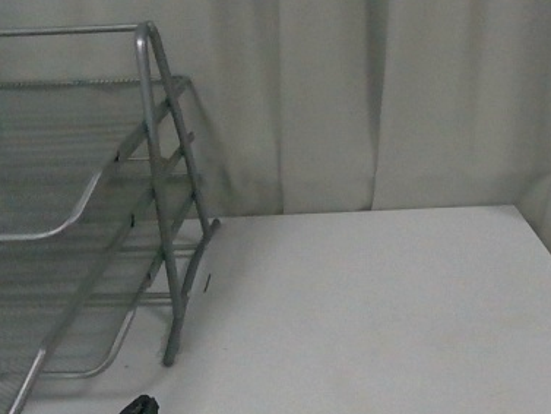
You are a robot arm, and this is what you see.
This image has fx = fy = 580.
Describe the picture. A grey metal mesh rack with tiers stands on the left of a white tabletop, with a pale curtain behind and a small dark object at the bottom edge.
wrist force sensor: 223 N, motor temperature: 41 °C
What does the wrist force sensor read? The wrist force sensor reads 223 N.
Estimate the camera's range to point (465,138). I need it in metres. 0.744
In this picture, how far from the camera is point (437,5), in metres? 0.662
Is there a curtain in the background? Yes, a pale curtain hangs at the back.
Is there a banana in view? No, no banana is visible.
For this image, determine the depth of the rack located at (171,277). I need it in metres. 0.571
